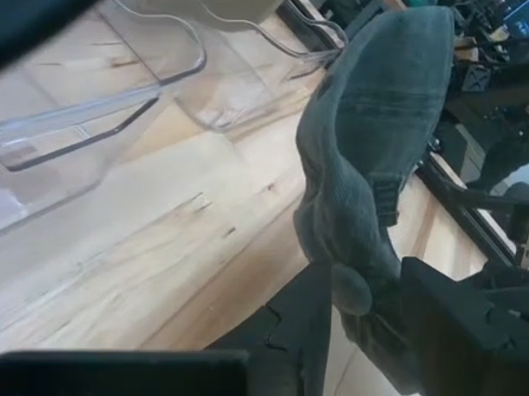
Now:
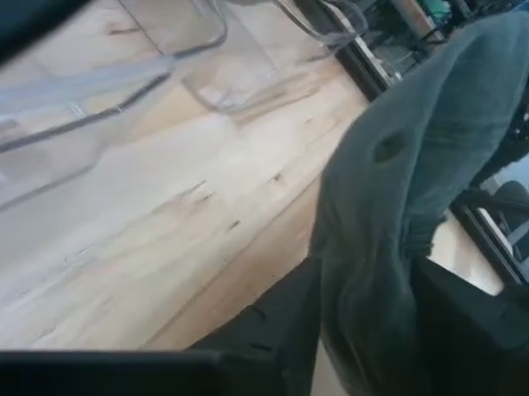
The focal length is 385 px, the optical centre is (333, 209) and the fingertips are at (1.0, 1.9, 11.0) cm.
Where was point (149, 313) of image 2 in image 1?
[153, 310]
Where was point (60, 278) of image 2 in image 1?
[74, 280]
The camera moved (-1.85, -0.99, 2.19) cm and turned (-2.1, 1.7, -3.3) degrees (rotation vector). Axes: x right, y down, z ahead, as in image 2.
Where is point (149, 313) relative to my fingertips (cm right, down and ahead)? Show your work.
Match in image 1: (153, 310)
Lens distortion: small
Corrected for the turn = (153, 310) rotated by (2.1, -1.7, 3.3) degrees = (135, 286)
Disparity in y = 286 - 313 = -27 px
Pixels from centre = 286 - 209 = 77 px
Depth = (focal length * move down - pixels from centre * move ahead) / disparity = (385 * (-0.99) - 77 * 2.19) / (-27) = (-381.15 - 168.63) / (-27) = -549.78 / (-27) = 20.4 cm
Right of the camera: about -9.9 cm
Down from the camera: about 5.6 cm
From the fingertips = (right, down, depth) - fingertips = (-9.9, 5.6, 20.4) - (1.0, 1.9, 11.0) = (-10.9, 3.7, 9.4) cm
If I closed now, would that point be between the fingertips? no
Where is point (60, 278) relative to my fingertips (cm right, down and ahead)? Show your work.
Match in image 1: (74, 280)
Lens distortion: small
Corrected for the turn = (74, 280) rotated by (2.1, -1.7, 3.3) degrees = (55, 251)
Disparity in y = 251 - 278 = -27 px
Pixels from centre = 251 - 209 = 42 px
Depth = (focal length * move down - pixels from centre * move ahead) / disparity = (385 * (-0.99) - 42 * 2.19) / (-27) = (-381.15 - 91.98) / (-27) = -473.13 / (-27) = 17.5 cm
Right of the camera: about -12.6 cm
Down from the camera: about 3.2 cm
From the fingertips = (right, down, depth) - fingertips = (-12.6, 3.2, 17.5) - (1.0, 1.9, 11.0) = (-13.6, 1.3, 6.5) cm
If I closed now, would that point be between the fingertips? no
